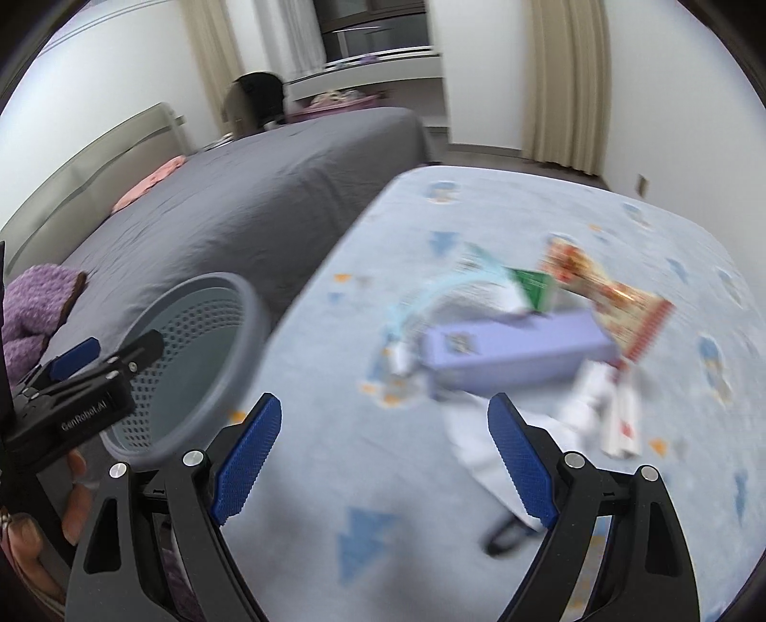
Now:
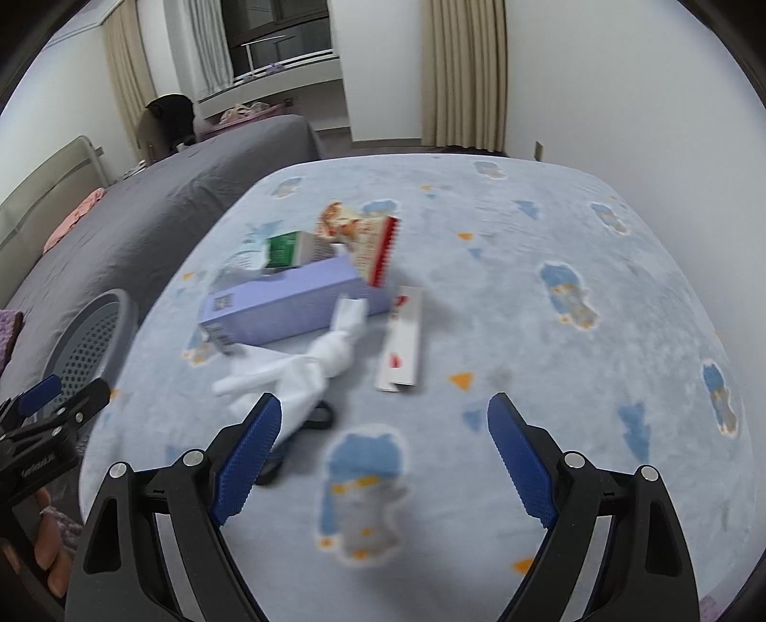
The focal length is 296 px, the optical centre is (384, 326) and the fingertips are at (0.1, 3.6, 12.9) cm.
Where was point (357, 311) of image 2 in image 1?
[604, 378]
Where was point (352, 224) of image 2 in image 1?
[620, 289]
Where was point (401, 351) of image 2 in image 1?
[630, 420]
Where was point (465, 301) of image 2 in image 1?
[656, 369]
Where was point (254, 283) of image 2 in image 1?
[499, 326]
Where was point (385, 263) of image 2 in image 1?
[647, 340]
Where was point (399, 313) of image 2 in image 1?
[623, 379]
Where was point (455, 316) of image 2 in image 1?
[651, 383]
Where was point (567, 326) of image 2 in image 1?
[714, 399]
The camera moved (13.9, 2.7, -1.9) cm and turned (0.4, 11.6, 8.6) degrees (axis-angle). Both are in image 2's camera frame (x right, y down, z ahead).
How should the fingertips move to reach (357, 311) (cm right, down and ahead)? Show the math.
Same point in image 1: (604, 378)
Lens distortion: too large to triangulate
Estimated depth ≈ 20.4 cm
Right of the camera = (x − centre x) × depth / focal length = (357 − 384) × 20.4 / 296 = -1.9 cm
Down from the camera = (y − centre y) × depth / focal length = (311 − 326) × 20.4 / 296 = -1.0 cm
From the fingertips = (right, down, depth) − fingertips = (-1.9, -1.0, 20.4) − (0.1, 3.6, 12.9) = (-2.0, -4.6, 7.5) cm
Between the fingers? no
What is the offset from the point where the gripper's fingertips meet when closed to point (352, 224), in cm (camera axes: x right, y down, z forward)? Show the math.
Same point in image 1: (620, 289)
Lens distortion: too large to triangulate
Estimated depth ≈ 19.2 cm
Right of the camera ≈ -2.2 cm
Down from the camera ≈ -7.0 cm
From the fingertips = (right, down, depth) − fingertips = (-2.2, -7.0, 19.2) − (0.1, 3.6, 12.9) = (-2.3, -10.6, 6.3) cm
Between the fingers? no
